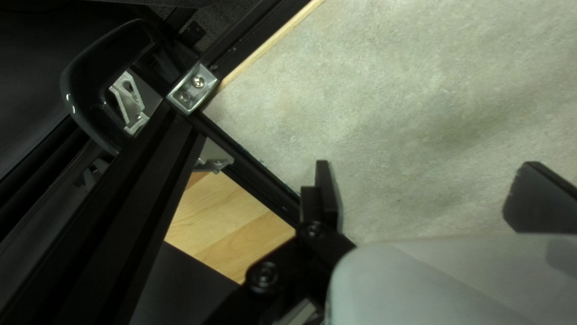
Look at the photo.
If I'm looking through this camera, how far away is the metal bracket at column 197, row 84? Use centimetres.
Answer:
around 22.9 centimetres
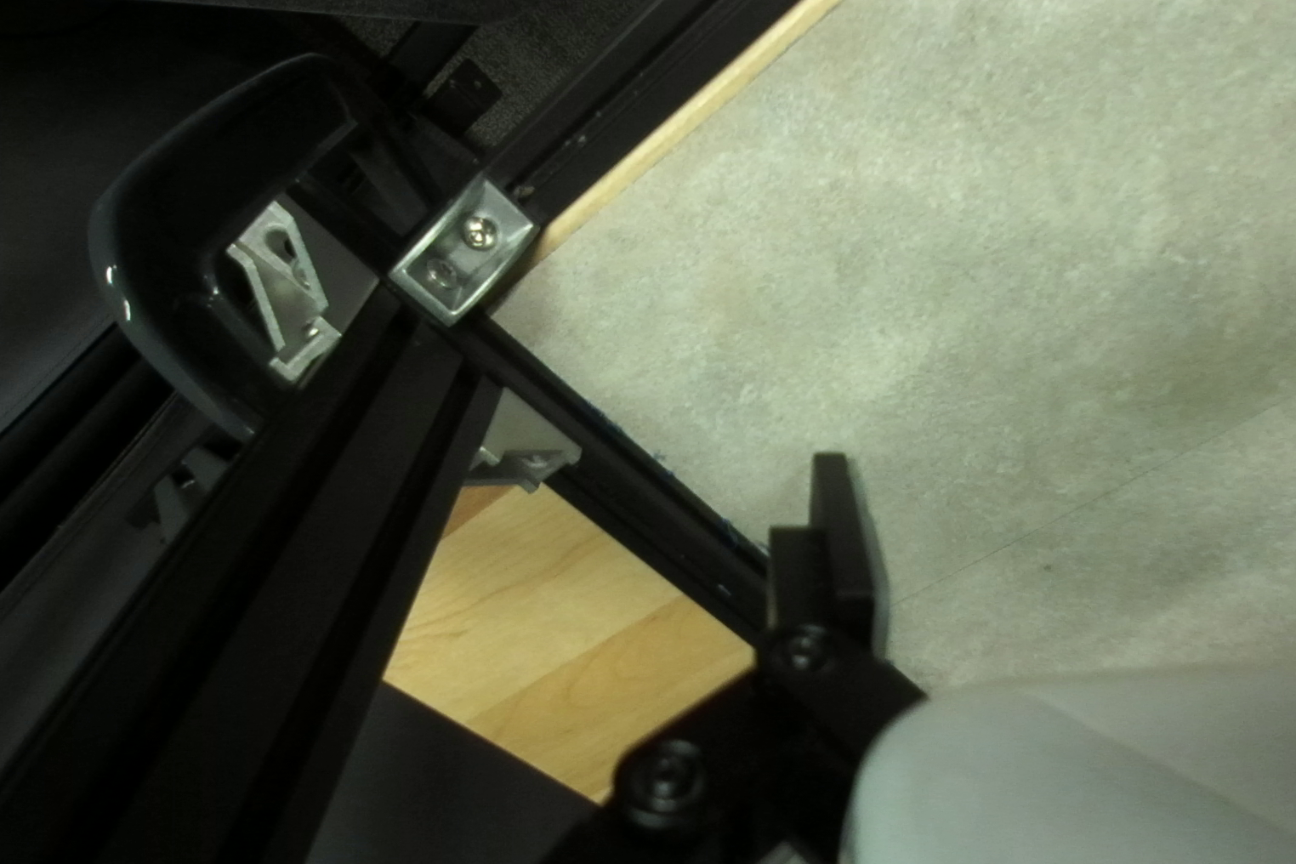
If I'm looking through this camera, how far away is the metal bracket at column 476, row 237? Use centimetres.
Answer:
around 22.9 centimetres
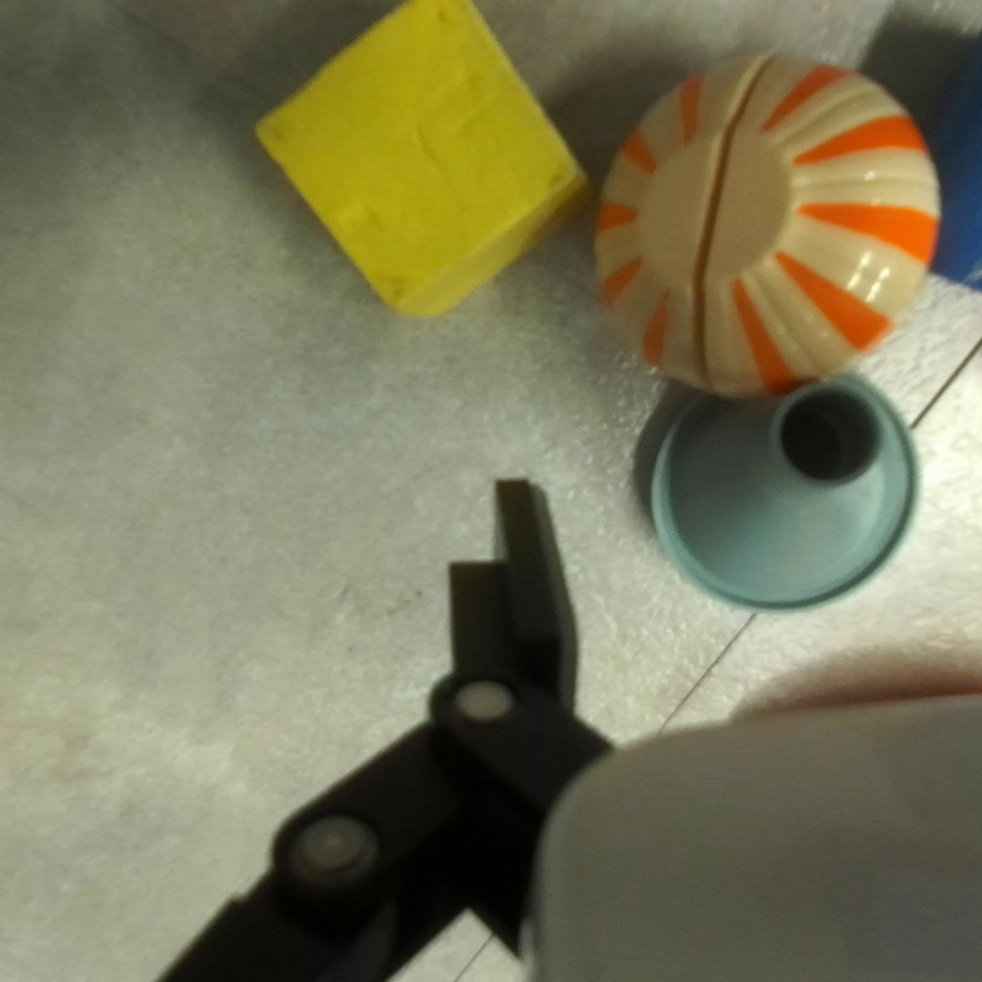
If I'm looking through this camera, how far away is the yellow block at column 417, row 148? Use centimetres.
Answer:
around 15.9 centimetres
